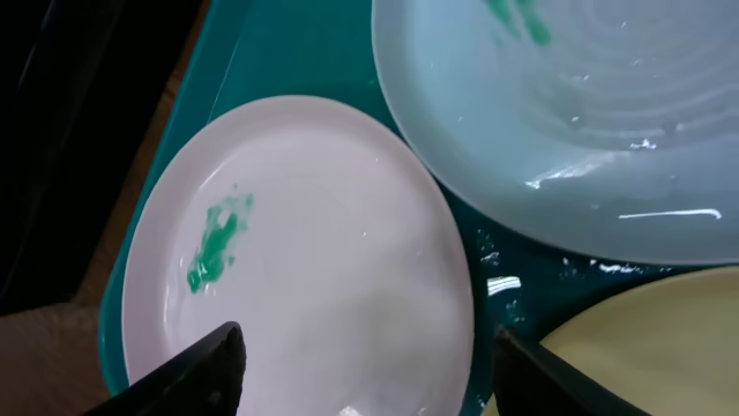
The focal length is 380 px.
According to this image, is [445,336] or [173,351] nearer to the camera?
[445,336]

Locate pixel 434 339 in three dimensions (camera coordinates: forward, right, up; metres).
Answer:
(0.141, 0.026, -0.050)

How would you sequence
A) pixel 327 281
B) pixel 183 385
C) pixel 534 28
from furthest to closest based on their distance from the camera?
1. pixel 327 281
2. pixel 534 28
3. pixel 183 385

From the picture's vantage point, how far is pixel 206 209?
0.207m

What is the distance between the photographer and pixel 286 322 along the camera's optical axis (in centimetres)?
18.0

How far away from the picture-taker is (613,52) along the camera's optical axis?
133 mm

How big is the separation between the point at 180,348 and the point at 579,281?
19.8cm

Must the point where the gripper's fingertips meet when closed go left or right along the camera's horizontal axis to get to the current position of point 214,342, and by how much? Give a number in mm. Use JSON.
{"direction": "left", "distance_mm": 32}

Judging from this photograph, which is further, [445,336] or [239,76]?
[239,76]

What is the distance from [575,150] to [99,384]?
294mm

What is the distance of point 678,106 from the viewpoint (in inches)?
4.86

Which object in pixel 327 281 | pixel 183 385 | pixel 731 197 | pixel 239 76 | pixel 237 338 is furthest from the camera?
pixel 239 76

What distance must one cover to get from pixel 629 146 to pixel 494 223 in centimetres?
5.3

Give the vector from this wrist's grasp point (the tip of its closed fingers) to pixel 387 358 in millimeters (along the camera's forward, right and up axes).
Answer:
(60, 9, -28)

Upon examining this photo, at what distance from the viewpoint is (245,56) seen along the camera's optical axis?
0.219 metres

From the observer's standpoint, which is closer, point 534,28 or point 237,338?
point 237,338

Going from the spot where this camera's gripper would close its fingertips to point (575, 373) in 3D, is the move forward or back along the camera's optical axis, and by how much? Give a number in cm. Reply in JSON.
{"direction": "back", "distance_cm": 2.8}

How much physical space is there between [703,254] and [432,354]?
9.1 centimetres

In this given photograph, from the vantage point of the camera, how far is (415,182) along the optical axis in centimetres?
14.4

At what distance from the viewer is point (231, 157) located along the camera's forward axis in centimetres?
19.6

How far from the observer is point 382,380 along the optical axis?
0.154 meters

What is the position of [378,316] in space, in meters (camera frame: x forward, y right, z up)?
(0.161, 0.005, -0.047)

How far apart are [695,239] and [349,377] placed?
0.135m

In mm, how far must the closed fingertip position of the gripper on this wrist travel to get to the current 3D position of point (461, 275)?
53

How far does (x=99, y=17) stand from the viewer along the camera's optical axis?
11.31 inches

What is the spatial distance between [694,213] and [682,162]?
1.7 cm

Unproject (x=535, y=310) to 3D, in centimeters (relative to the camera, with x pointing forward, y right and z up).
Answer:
(13.9, 6.3, -3.9)
